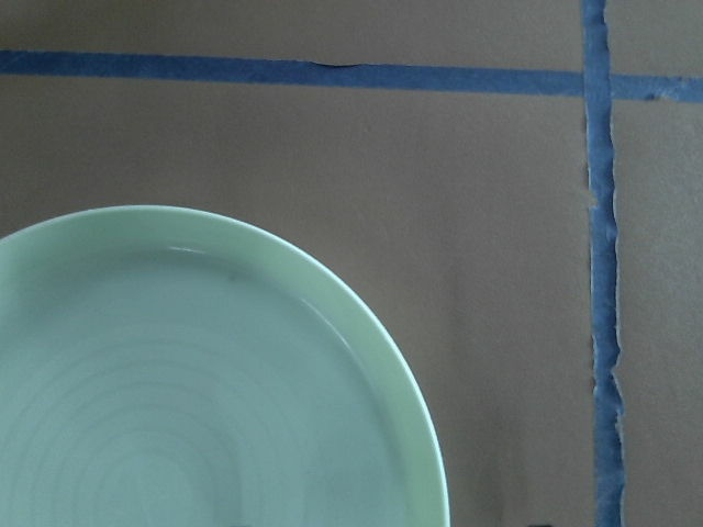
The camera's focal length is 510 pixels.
**Would the surface at (584, 344) be more than 30 cm from the camera in this shot? Return a boolean.**
False

**How far into the scene is the surface at (402, 450), counting from the camera?**
15.5 cm

**Estimate the real-world distance between the surface at (190, 152) and the surface at (331, 17).**
7.3 cm

**Can you tell how far the surface at (169, 30) is from the camera?**
19.1 cm

**Looking at this photo, what's the depth of the surface at (113, 331)?**
16.6 cm

**How much is the distance from the surface at (113, 331) to the surface at (584, 344)?**
15.5 cm

**For this image, determine the depth of the surface at (331, 17).**
19.2 cm

